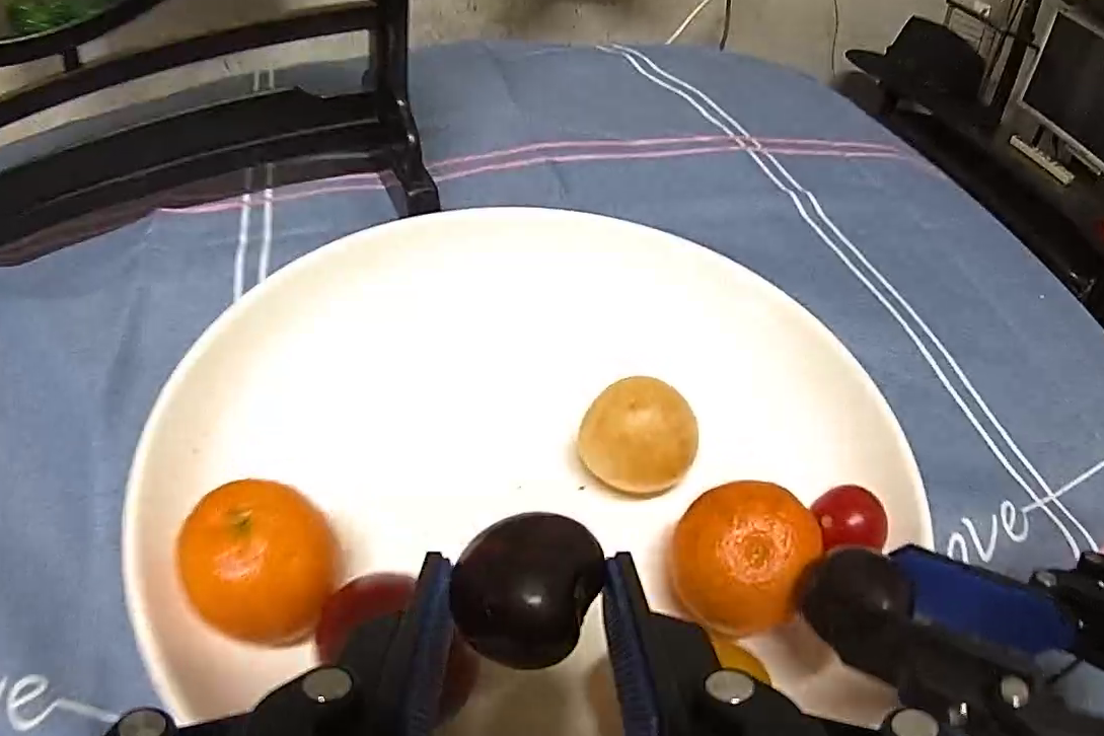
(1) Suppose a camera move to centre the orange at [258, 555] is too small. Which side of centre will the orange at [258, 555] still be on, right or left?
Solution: left
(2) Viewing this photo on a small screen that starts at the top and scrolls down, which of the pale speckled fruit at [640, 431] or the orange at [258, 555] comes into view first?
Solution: the pale speckled fruit
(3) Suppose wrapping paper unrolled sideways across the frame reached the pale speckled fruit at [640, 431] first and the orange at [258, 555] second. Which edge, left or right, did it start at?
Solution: right
